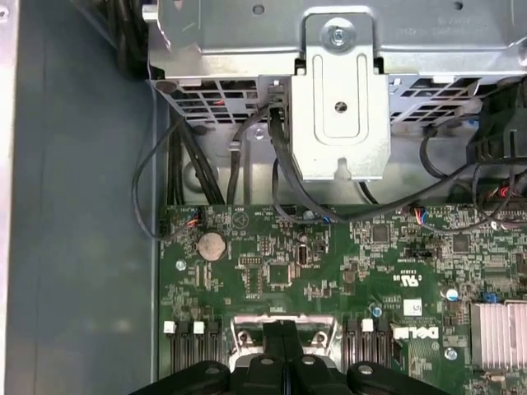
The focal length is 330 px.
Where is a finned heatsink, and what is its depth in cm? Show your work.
Position in the image: (498, 333)
Edge pixels: (498, 304), (498, 369)
Span in pixels = 369 - 304 = 65 px
Real span ≈ 4.6 cm
Depth = focal length * real span / span in pixels = 330 * 4.6 / 65 = 23.4 cm
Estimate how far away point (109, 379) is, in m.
0.17
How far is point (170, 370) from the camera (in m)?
0.23
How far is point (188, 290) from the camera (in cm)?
24.0
